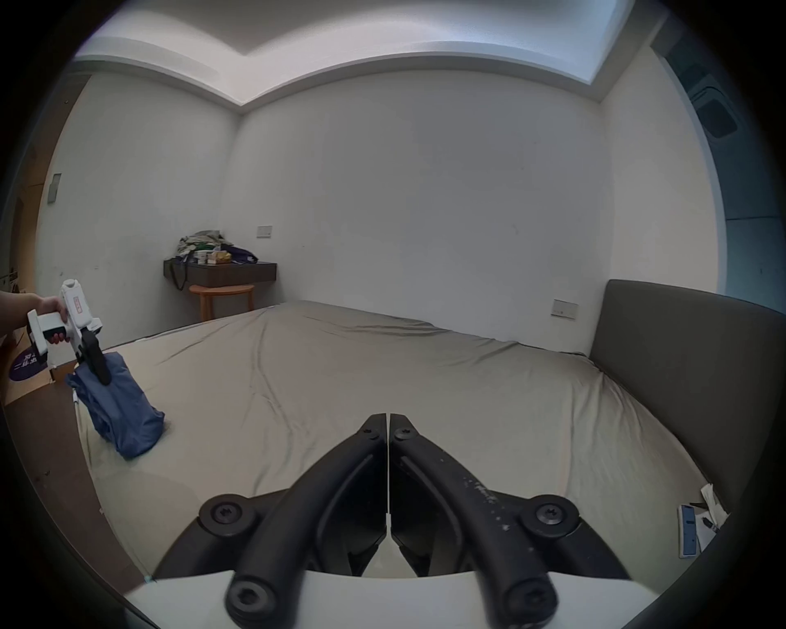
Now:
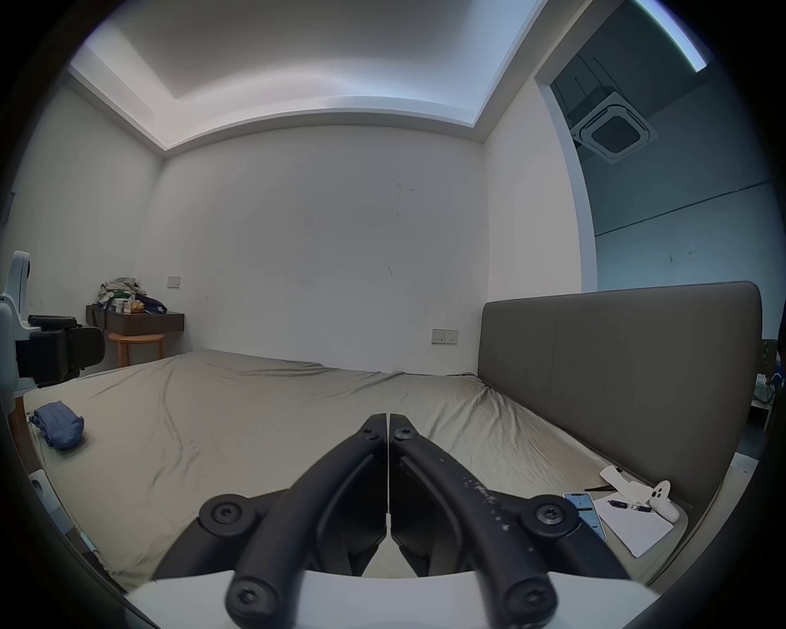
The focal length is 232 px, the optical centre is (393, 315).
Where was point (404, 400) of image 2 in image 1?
[530, 378]
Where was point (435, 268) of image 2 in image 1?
[562, 232]
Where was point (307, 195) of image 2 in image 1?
[417, 139]
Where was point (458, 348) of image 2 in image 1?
[576, 324]
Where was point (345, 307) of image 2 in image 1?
[464, 264]
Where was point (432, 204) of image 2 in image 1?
[557, 161]
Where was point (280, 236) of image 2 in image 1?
[389, 182]
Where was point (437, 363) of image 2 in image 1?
[553, 337]
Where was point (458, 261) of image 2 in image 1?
[585, 227]
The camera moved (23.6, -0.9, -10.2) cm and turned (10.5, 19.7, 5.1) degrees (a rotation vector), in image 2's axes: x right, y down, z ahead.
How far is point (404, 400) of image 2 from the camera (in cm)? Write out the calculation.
In image 1: (530, 378)
Lens distortion: too large to triangulate
Estimated depth ≈ 98.5 cm
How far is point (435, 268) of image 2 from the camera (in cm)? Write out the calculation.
In image 1: (562, 232)
Lens distortion: too large to triangulate
Estimated depth ≈ 149.6 cm
